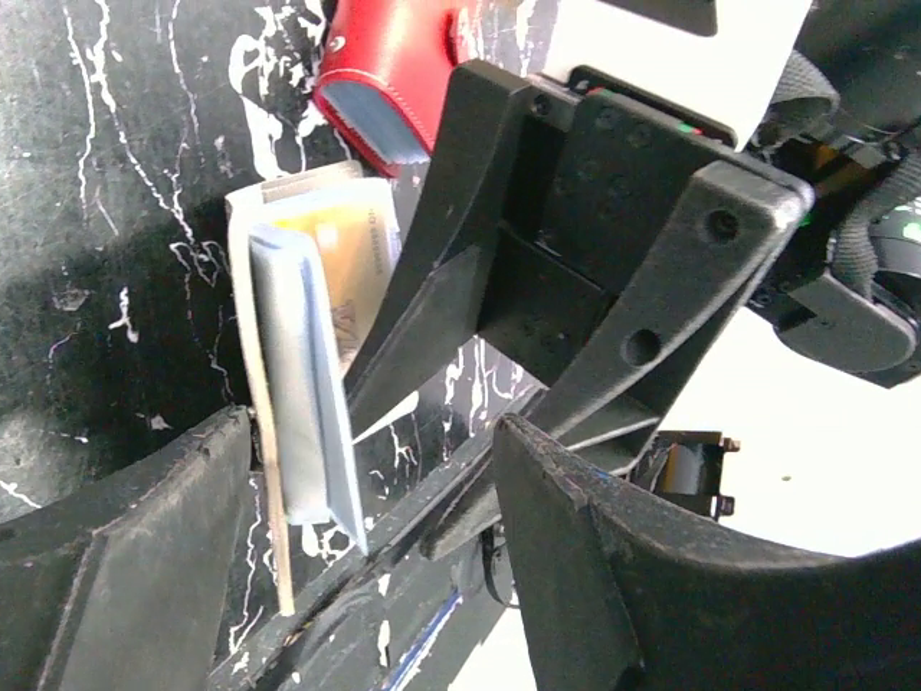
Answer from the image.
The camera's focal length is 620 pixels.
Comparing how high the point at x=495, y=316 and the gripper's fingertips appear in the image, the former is higher.
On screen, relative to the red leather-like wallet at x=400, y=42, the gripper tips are lower.
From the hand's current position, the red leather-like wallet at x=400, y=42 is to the right.
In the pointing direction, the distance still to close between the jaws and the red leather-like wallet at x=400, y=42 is 15.9cm.
